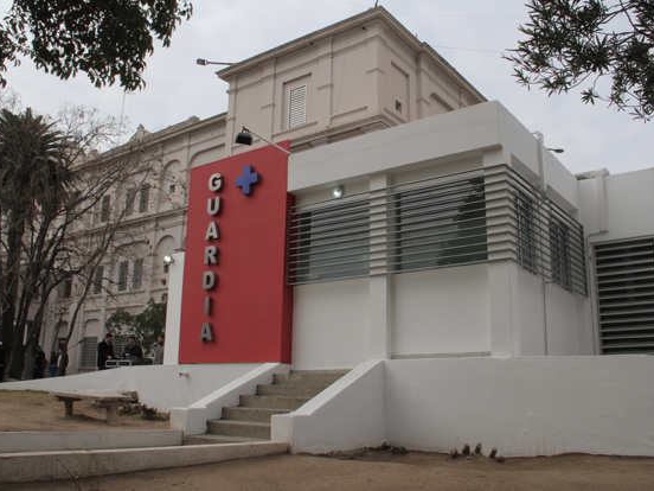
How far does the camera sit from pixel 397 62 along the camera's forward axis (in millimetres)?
26995

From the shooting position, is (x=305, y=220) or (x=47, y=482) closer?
(x=47, y=482)

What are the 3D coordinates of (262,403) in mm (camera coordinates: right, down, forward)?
(-991, 2429, 9317)

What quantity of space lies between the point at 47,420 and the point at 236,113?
22.4 metres

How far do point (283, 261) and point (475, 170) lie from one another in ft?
12.7

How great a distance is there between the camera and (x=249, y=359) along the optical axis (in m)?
11.2

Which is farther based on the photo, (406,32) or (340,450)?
(406,32)

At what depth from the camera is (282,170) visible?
11636mm

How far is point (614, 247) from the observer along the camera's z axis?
1165cm

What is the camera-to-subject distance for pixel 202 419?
8827 mm

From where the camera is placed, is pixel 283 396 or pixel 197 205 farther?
pixel 197 205

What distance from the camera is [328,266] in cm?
1079

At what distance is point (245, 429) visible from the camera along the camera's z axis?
8.40m

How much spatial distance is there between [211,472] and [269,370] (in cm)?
445

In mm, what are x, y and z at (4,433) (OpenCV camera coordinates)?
(-3309, 1925, 6251)

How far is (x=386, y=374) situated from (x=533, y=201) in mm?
3703

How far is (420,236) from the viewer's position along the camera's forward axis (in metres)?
9.73

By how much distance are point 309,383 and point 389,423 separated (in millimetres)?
1713

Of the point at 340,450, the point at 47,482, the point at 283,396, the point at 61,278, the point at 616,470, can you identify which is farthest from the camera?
the point at 61,278

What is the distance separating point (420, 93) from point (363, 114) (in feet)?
13.0

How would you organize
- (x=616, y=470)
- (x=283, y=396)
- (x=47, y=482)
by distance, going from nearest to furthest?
(x=47, y=482) → (x=616, y=470) → (x=283, y=396)

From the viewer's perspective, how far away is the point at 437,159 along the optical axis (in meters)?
9.73

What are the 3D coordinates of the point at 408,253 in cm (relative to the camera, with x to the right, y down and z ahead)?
(133, 13, 991)
